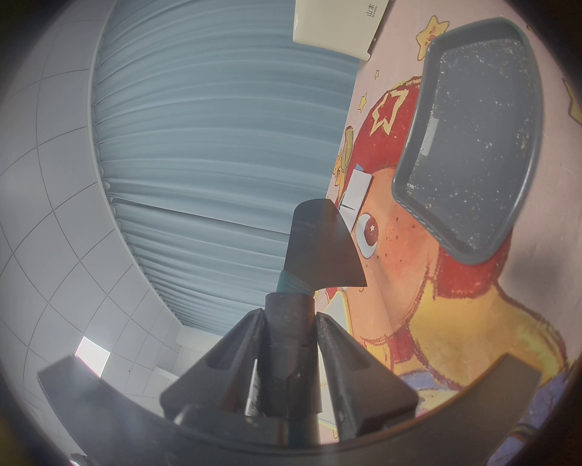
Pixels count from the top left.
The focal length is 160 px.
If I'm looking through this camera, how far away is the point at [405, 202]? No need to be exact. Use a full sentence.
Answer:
From where the picture was taken, the point at [405, 202] is about 0.11 m away.
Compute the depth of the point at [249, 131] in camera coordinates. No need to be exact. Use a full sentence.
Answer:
The distance between the lens and the point at [249, 131] is 0.79 m.
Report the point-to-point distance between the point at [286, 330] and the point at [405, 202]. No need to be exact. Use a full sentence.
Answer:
The point at [405, 202] lies at a distance from the point at [286, 330] of about 0.12 m.
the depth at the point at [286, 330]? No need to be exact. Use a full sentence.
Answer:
In camera coordinates, the point at [286, 330] has a depth of 0.07 m.
